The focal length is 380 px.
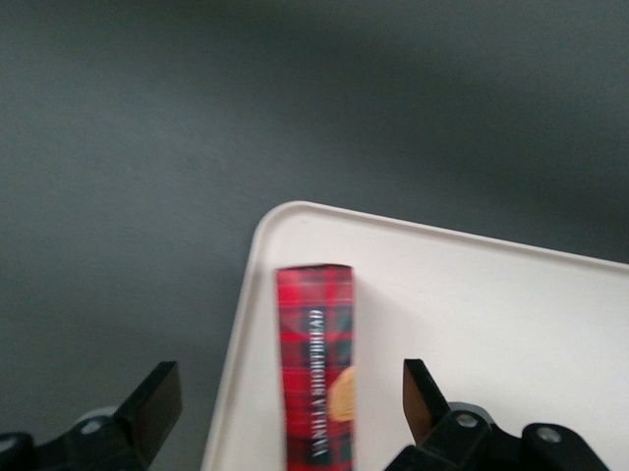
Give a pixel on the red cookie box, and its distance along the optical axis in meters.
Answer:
(315, 369), 0.192 meters

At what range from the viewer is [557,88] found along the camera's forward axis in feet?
1.007

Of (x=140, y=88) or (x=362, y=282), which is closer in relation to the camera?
(x=362, y=282)

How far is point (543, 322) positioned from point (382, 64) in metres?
0.240

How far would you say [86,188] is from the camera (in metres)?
0.310

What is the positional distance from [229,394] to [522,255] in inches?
9.74

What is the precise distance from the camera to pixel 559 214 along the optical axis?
0.295m

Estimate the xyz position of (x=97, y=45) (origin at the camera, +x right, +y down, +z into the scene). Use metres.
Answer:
(-0.188, -0.167, 0.324)

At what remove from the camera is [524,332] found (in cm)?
28.6

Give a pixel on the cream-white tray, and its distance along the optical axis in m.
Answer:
(491,324), 0.287 m

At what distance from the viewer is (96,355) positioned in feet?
0.966

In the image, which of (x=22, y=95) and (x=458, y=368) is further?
(x=22, y=95)

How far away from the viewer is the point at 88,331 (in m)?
0.297

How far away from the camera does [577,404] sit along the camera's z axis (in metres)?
0.279

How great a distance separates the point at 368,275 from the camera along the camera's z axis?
29.4cm

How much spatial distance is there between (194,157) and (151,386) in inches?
8.73

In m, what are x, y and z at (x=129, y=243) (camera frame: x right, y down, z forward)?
(-0.150, 0.003, 0.304)

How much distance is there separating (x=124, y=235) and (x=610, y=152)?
0.393m
